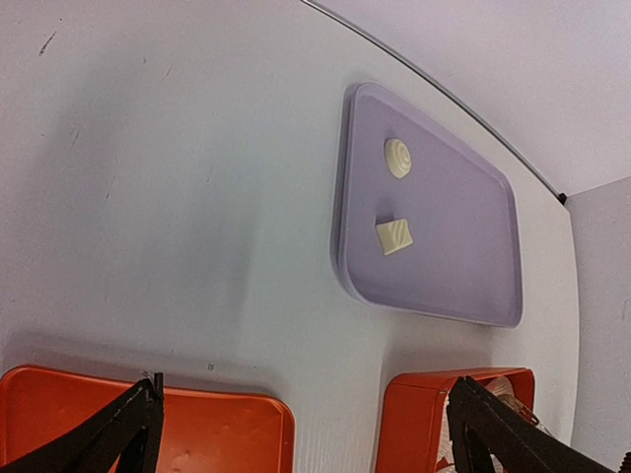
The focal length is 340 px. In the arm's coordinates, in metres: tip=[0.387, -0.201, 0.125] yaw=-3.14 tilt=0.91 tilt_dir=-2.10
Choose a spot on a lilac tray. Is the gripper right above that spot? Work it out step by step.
Lilac tray: at (458, 273)
Spot straight below the gripper: (201, 365)
Offset right in the picture ≈ 0.259 m
Offset up in the picture ≈ 0.080 m
Picture right, in the arm's axes = (cos(yaw), sin(yaw)) = (cos(-3.14), sin(-3.14)) = (-1.000, -0.002)
Picture up, in the arm's axes = (-sin(yaw), cos(yaw)) = (0.002, -1.000)
Move = offset right · picture right + offset up · picture up = 0.259 · (-1.000, -0.002) + 0.080 · (0.002, -1.000) = (-0.259, -0.081) m
Goal = tip + move = (0.387, -0.201) + (-0.259, -0.081) = (0.128, -0.282) m
Length of the move = √((-0.259)² + (-0.081)²) = 0.271 m
Lined up (within 0.02 m)? 0.271 ≥ 0.02, so no
